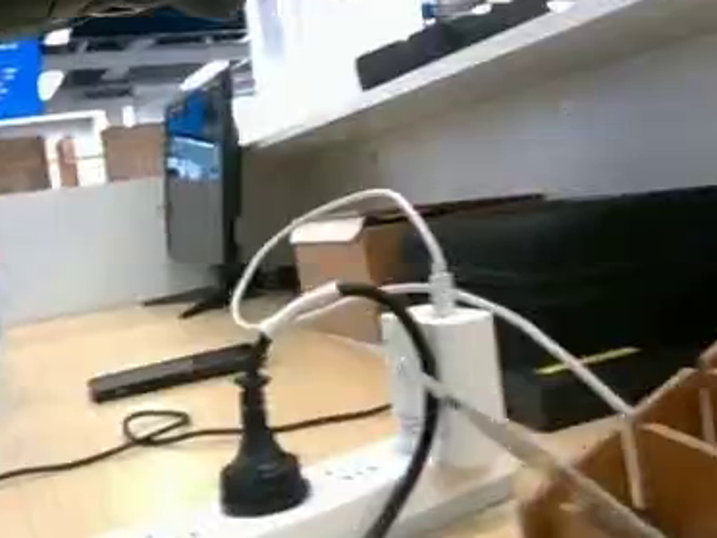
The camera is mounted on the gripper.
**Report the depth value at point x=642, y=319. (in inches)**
21.8

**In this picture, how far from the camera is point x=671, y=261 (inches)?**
22.2

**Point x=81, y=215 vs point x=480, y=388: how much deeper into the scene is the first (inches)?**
46.7

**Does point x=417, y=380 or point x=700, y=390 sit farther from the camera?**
point x=417, y=380

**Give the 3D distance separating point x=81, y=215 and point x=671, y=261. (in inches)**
48.2

